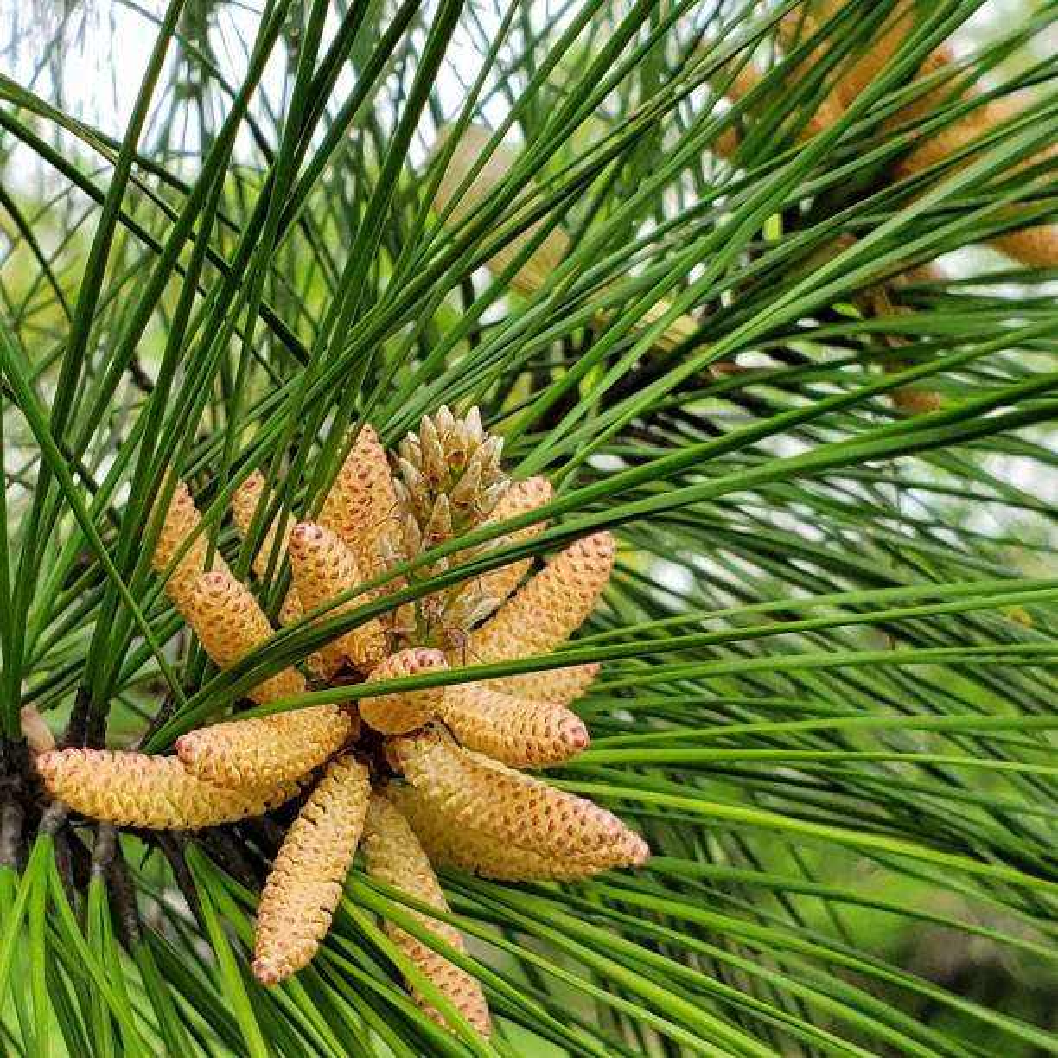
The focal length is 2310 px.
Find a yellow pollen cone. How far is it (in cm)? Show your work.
Position in the image: (151, 790)
Endpoints: (37, 770), (289, 797)
Span in pixels = sqrt((289 - 37)**2 + (797 - 770)**2) = 253 px
Physical span ~ 2.8 cm
Distance = focal length * physical span / span in pixels = 2310 * 2.8 / 253 = 25.6 cm
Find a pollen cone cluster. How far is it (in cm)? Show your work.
Position in the image: (401, 730)
Endpoints: (282, 979), (453, 419)
Span in pixels = sqrt((453 - 282)**2 + (979 - 419)**2) = 586 px
Physical span ~ 6.8 cm
Distance = focal length * physical span / span in pixels = 2310 * 6.8 / 586 = 26.8 cm
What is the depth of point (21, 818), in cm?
27.8
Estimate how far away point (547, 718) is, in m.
0.257
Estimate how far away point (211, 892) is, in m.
0.268
